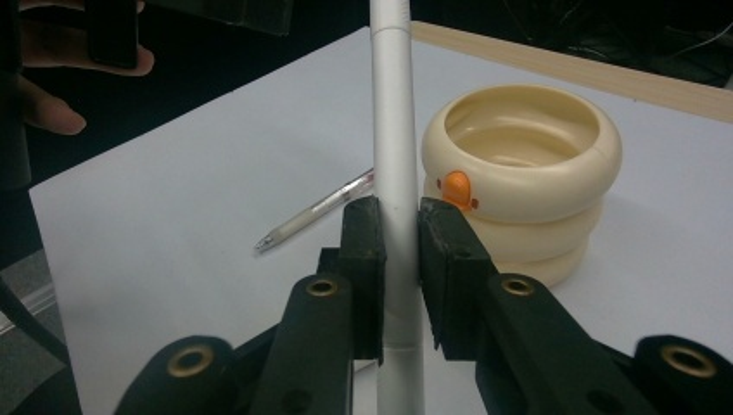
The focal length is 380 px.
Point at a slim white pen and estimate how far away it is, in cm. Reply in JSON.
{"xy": [356, 185], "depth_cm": 32.0}
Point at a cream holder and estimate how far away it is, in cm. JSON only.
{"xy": [522, 142], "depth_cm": 24.8}
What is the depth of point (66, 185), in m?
0.401
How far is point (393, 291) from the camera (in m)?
0.091
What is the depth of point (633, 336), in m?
0.208
